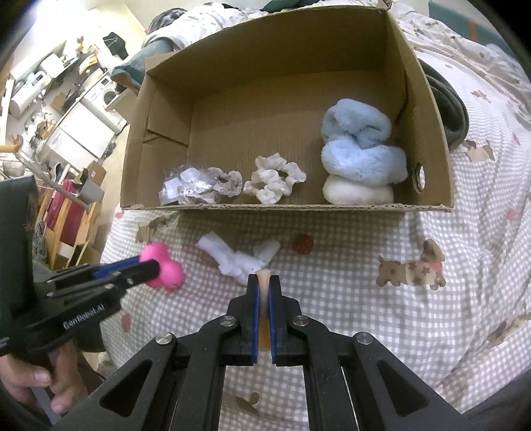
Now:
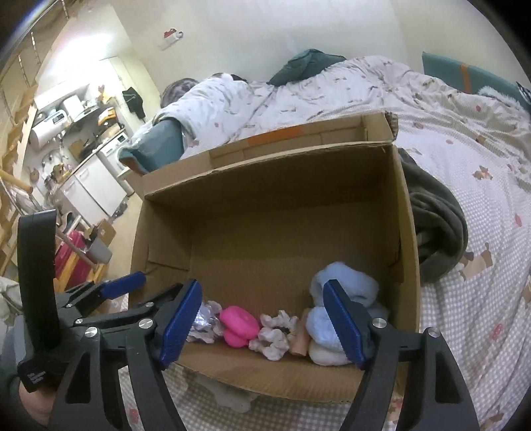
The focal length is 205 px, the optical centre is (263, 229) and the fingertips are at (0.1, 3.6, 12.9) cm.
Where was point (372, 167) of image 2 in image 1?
[372, 33]
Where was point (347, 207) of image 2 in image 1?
[350, 74]
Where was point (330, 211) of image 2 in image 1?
[334, 76]
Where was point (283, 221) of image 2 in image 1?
[287, 84]
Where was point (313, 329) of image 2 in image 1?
[330, 156]
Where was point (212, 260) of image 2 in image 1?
[214, 129]
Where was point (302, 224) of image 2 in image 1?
[306, 86]
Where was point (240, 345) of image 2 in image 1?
[238, 193]
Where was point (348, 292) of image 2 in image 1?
[363, 119]
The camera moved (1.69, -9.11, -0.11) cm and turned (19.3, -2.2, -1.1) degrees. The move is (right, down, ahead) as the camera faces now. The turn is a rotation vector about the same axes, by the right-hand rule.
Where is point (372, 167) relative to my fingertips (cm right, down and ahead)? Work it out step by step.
Match in image 1: (372, 33)
Lens distortion: too large to triangulate
Depth by eye ~ 15.1 cm
Right of the camera ~ 9.2 cm
Down from the camera ~ -5.3 cm
From the fingertips = (right, down, depth) - fingertips = (9.2, -5.3, 15.1) - (0.1, 3.6, 12.9) = (9.1, -8.9, 2.2) cm
Between the fingers? no
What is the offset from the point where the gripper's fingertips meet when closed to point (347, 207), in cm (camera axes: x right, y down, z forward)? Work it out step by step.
Match in image 1: (350, 74)
Lens distortion: too large to triangulate
Depth by eye ~ 22.1 cm
Right of the camera ~ 9.7 cm
Down from the camera ~ -2.6 cm
From the fingertips = (right, down, depth) - fingertips = (9.7, -2.6, 22.1) - (0.1, 3.6, 12.9) = (9.6, -6.2, 9.2) cm
Between the fingers? no
